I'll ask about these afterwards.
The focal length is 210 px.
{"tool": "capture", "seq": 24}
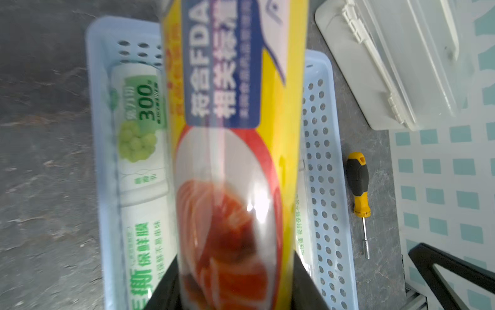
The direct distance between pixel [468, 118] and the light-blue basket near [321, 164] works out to 36.7 cm.
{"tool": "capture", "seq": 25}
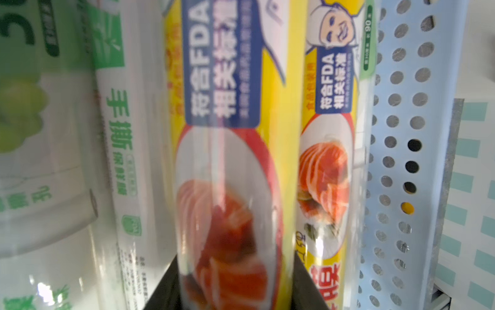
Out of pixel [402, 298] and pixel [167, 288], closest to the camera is pixel [167, 288].
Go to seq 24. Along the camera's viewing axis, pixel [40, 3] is 18.3 cm out.
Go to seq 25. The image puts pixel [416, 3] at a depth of 14.8 cm.
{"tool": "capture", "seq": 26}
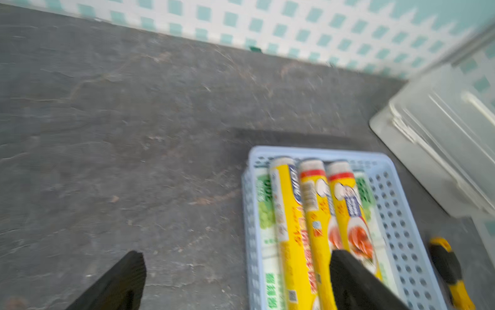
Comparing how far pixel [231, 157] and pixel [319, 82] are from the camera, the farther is pixel [319, 82].
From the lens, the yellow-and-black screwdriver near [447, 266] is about 40.4 cm away.
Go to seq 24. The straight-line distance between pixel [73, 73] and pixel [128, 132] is 9.1 cm.
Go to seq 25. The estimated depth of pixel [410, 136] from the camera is 16.3 cm.
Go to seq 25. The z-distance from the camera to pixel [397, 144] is 17.1 cm.
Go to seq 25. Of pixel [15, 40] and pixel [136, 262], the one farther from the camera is pixel [136, 262].
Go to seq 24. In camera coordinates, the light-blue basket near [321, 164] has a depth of 29.2 cm.
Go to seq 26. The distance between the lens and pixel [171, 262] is 29.1 cm.
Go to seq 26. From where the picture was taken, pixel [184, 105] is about 38.9 cm away.
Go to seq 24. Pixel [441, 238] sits 48.4 cm from the camera.
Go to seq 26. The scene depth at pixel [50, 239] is 25.7 cm.
